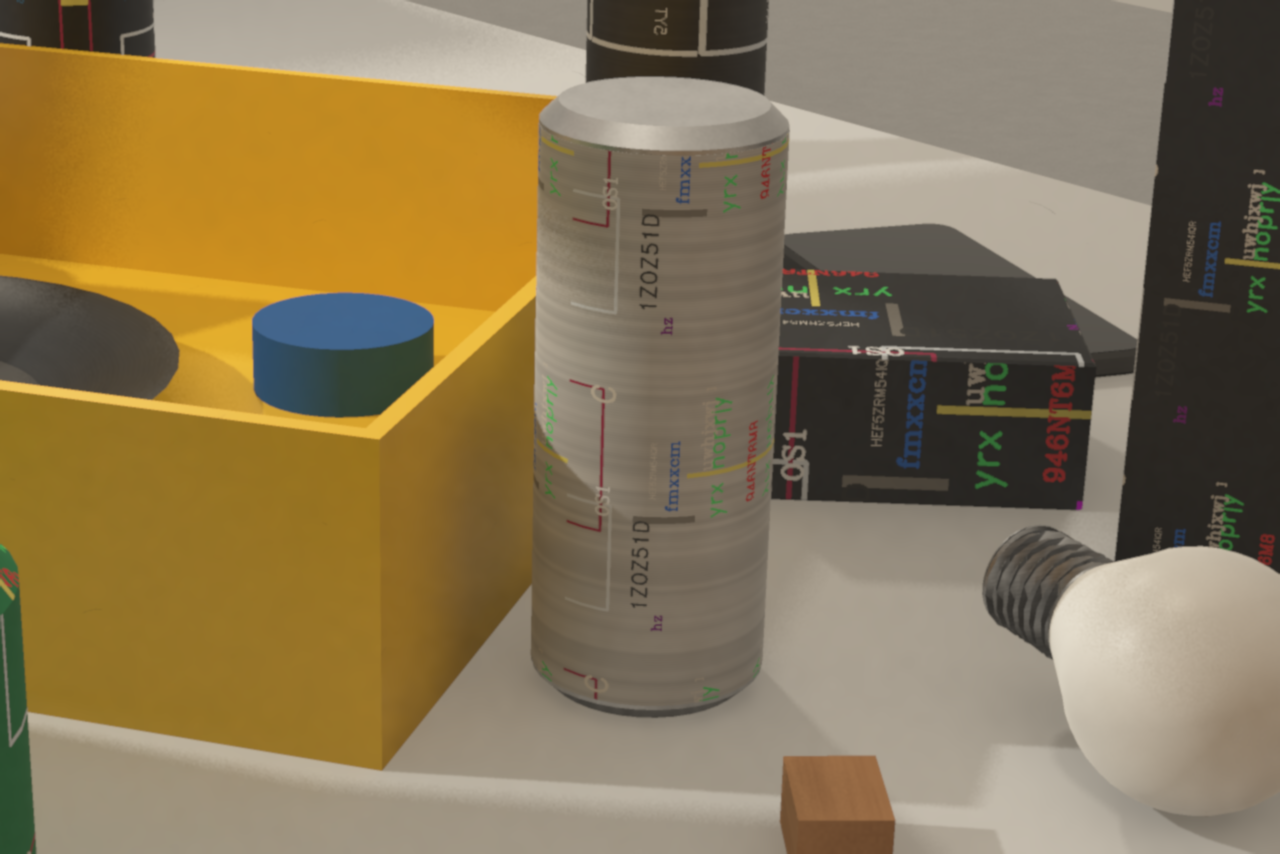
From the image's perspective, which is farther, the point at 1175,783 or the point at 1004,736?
the point at 1004,736

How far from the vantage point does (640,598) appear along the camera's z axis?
1.768 ft

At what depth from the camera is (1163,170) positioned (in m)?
0.537

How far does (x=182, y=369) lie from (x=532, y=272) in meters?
0.120

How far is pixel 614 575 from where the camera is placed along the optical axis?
53.8cm

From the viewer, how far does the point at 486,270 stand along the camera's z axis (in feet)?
2.648

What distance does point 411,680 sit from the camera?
539 mm

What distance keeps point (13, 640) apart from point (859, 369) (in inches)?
12.39

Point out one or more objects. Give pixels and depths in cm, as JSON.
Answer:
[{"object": "can", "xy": [655, 390], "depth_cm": 52.2}, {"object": "bulb", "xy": [1155, 663], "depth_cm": 49.3}]

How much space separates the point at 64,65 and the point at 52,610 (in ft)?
1.098

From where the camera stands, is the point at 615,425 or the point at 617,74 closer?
the point at 615,425

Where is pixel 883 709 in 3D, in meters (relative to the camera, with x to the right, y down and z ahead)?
(0.055, 0.063, 0.561)

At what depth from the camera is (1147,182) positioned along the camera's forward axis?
4374 mm

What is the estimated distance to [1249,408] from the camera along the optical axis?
0.550 meters

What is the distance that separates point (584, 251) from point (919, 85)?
4.605 metres

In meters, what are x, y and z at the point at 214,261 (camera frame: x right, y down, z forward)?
(-0.142, -0.055, 0.833)

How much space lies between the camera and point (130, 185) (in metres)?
0.832

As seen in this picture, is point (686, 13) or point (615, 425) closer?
point (615, 425)
